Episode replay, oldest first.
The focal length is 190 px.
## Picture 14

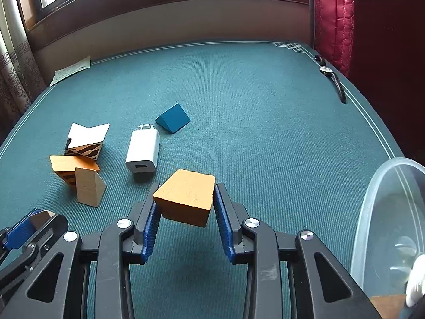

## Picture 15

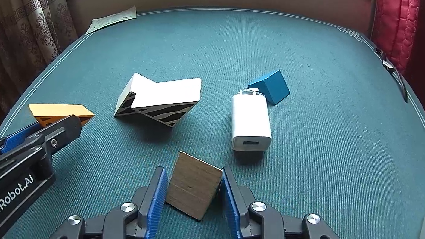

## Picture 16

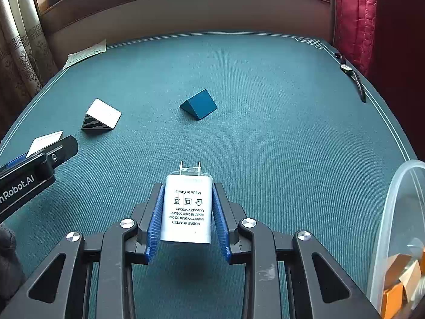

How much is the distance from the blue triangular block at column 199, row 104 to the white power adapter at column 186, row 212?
14.0 centimeters

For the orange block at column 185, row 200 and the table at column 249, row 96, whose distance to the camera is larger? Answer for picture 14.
The table

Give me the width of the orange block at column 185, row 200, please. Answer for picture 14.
3.1 centimeters

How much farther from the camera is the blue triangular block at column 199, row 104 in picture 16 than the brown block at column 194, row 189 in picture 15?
10.2 centimeters

